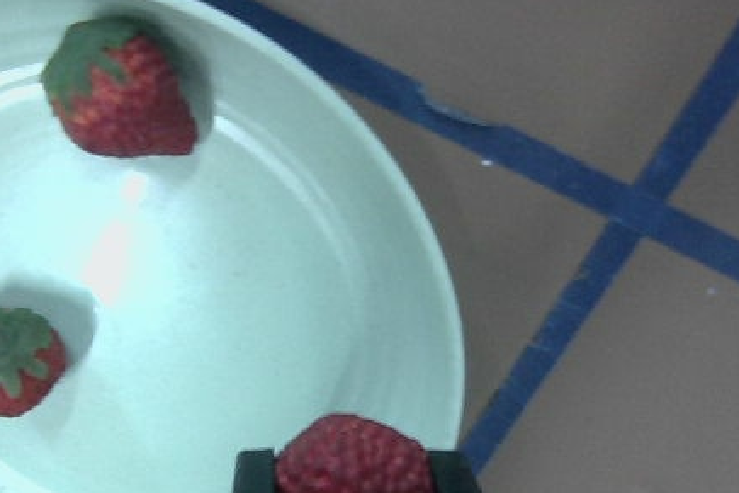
Query: check: width of the strawberry at 109,82 < 6 centimetres?
Result: Yep.
